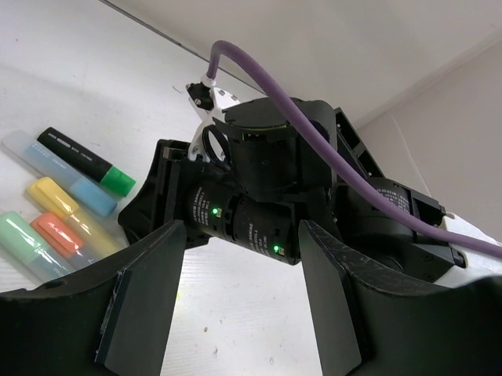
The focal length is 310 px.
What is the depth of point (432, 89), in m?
0.823
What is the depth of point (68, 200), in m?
0.296
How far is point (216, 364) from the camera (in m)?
0.341
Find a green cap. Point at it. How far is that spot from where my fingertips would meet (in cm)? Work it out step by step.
Where the fingertips would meet: pixel (241, 225), depth ≈ 14.9 cm
Green cap: pixel (115, 180), depth ≈ 34.1 cm
Ahead = object depth - fingertip depth = 34.1 - 14.9 = 19.2 cm
Right of the fingertips ≈ -14.8 cm
Down from the fingertips ≈ -2.9 cm
Straight-line distance = √(ahead² + right² + down²) = √(19.2² + (-14.8)² + (-2.9)²) = 24.4 cm
